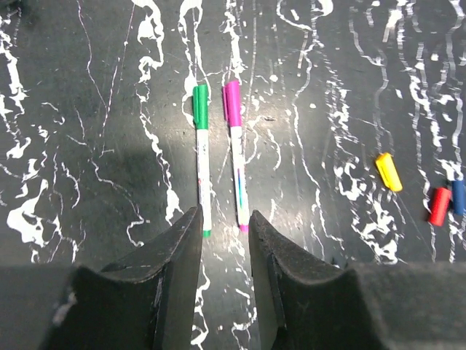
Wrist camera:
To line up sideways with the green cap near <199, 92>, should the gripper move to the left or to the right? left
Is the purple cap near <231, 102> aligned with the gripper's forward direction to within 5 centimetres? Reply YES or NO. YES
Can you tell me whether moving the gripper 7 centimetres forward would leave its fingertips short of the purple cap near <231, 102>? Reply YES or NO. YES
